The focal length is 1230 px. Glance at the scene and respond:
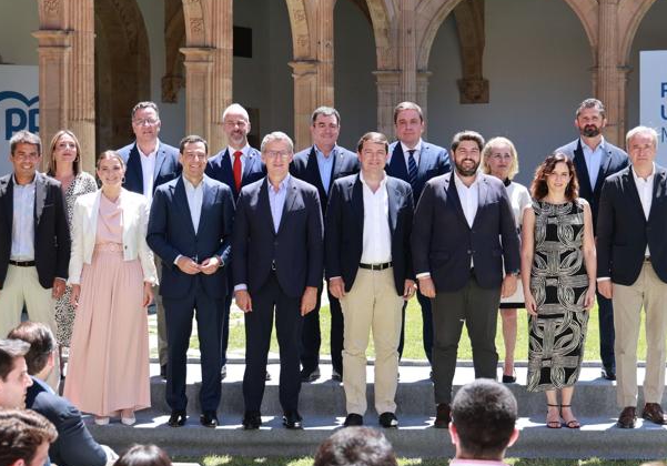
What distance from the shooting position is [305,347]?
7.53 metres

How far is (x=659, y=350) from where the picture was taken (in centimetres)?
666

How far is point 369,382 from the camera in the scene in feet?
24.1

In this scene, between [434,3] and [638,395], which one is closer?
[638,395]

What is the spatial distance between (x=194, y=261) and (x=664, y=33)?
18458mm

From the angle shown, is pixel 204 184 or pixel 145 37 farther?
pixel 145 37

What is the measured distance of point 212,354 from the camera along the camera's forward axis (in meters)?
6.79

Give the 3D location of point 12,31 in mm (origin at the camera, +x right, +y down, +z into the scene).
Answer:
(-4525, -2842, 17320)

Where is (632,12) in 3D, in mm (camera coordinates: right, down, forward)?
(4806, -3546, 19731)

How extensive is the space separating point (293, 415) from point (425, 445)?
744 millimetres

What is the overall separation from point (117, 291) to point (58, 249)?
0.51m

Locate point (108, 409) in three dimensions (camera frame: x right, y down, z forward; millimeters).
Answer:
(-1253, 985, 6821)

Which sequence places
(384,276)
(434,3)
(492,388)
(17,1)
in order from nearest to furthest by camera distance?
(492,388) → (384,276) → (17,1) → (434,3)

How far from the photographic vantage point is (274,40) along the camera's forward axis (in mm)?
25767

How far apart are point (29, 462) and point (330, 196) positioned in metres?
3.75

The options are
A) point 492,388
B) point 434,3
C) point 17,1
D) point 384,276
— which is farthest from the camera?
point 434,3

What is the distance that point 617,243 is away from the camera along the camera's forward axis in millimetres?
6675

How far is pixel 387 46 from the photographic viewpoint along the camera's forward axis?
20.7 metres

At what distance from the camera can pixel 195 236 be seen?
6.81m

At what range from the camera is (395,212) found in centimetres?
673

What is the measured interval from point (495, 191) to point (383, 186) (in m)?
0.61

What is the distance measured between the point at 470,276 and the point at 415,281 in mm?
314
